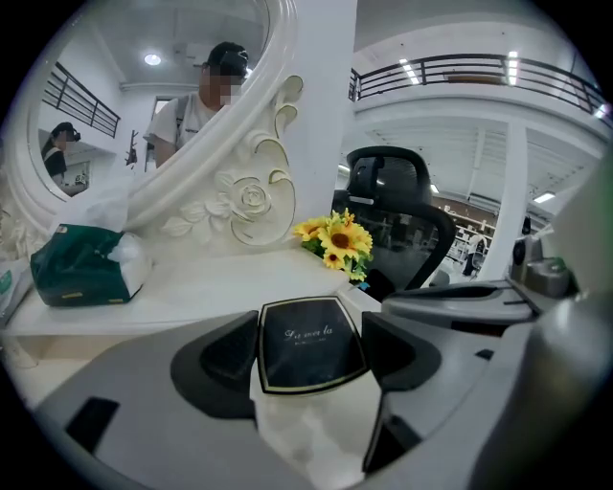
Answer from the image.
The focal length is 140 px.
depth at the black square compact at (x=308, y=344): 8.5 cm.
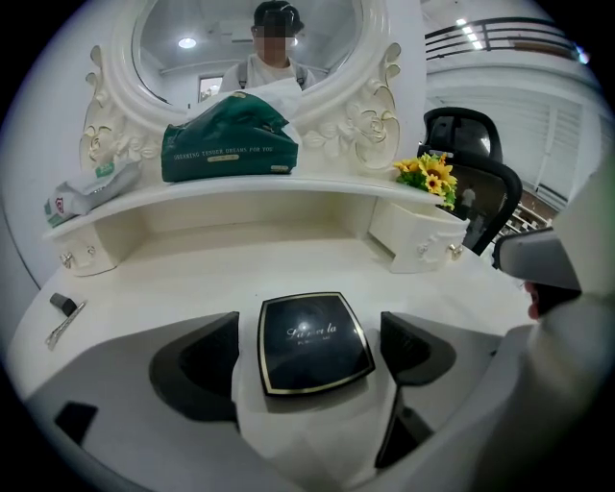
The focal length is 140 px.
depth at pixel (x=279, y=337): 7.8 cm.
